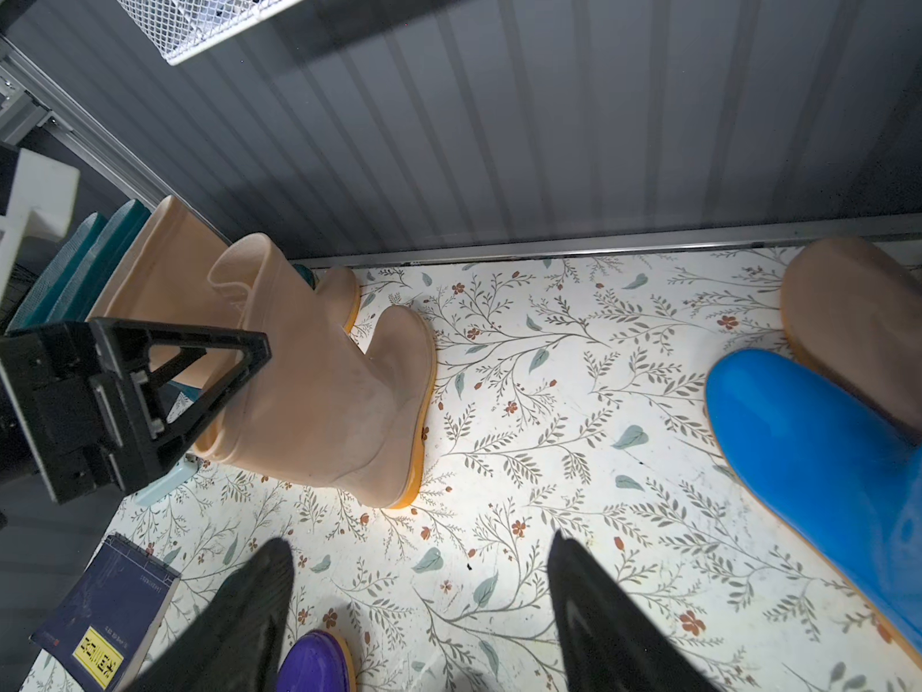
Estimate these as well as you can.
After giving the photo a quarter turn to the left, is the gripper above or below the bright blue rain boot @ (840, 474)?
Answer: below
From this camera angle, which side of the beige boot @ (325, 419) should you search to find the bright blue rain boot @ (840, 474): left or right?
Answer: right
